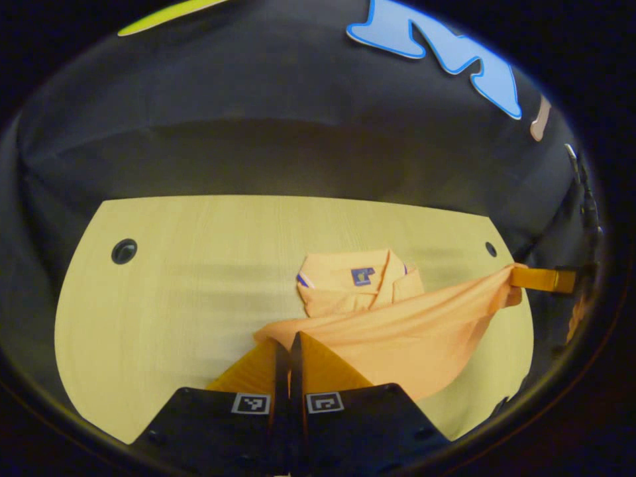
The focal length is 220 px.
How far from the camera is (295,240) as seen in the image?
0.448 m

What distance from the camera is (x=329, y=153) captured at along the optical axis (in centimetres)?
37.0

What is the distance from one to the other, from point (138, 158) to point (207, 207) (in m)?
0.215

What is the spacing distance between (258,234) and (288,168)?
0.556 ft

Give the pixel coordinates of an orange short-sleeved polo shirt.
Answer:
[357,285]

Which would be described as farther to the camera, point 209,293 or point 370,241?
point 370,241

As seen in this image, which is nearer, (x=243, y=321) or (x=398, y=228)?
(x=243, y=321)

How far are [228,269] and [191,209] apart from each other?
0.204 metres

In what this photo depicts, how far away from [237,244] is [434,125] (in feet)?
1.601

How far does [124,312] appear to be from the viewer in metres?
0.253

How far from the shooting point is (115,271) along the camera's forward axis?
11.51 inches

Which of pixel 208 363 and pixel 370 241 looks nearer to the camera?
pixel 208 363

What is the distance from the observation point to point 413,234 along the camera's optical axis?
523 millimetres

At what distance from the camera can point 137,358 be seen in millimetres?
209

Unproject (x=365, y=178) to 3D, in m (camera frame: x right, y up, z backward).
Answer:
(0.108, 0.150, -0.446)

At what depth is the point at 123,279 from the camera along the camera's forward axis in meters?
0.291

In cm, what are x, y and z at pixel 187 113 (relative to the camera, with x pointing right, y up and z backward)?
(-19.5, 22.9, -23.1)

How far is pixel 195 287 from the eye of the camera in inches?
13.14
